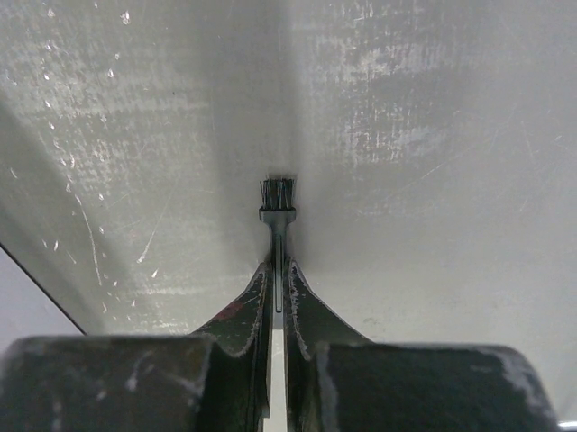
(1) Measure the straight-line distance from the spot at <361, 363> to the spot at <273, 24>. Measure in inches. A rough figure will do.
Solution: 4 in
(2) Of the spot at <273, 24> and the spot at <260, 186>, is the latter farther from the camera?
Solution: yep
(3) If I'm looking through this camera, how far away is the spot at <217, 196>? Measure in inches. A rough figure will do.
Solution: 5 in
(4) Tell me the distance from the viewpoint to the spot at <43, 136>. Measure in inches. A rough figure will do.
Solution: 5 in
(5) Would you say the spot at <62, 202> lies more than 9 in from where the camera is?
Solution: nope
